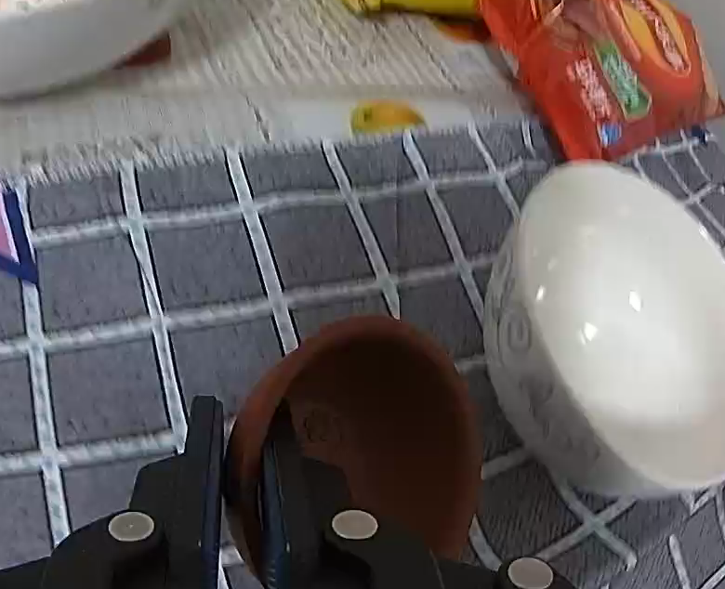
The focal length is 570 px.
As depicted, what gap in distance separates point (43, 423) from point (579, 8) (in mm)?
312

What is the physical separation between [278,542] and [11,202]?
166 mm

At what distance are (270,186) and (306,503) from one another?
152 millimetres

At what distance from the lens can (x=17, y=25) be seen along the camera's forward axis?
15.1 centimetres

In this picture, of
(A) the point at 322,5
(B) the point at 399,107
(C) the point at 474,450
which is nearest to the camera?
(C) the point at 474,450

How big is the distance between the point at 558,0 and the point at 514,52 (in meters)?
0.040

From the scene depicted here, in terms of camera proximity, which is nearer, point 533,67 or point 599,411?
point 599,411

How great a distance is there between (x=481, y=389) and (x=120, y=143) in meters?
0.167

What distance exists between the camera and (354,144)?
239mm

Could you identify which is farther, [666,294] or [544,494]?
[666,294]

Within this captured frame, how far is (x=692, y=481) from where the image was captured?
0.490ft

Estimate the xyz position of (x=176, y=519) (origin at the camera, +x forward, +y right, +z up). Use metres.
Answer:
(0.079, -0.027, -0.035)

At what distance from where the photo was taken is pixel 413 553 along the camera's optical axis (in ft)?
0.252

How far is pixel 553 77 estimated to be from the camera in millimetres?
262

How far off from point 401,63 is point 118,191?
0.176 metres

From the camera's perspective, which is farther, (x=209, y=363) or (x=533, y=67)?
(x=533, y=67)

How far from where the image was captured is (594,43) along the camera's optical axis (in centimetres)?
26.4

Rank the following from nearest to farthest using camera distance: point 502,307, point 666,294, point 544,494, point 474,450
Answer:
point 474,450
point 502,307
point 544,494
point 666,294

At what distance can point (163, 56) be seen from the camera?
249 millimetres

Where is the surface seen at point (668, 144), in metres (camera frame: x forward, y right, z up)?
(0.347, 0.217, 0.097)

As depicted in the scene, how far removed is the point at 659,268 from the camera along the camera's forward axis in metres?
0.218

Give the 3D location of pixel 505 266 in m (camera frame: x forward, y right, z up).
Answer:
(0.177, 0.045, 0.008)

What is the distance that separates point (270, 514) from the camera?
87mm
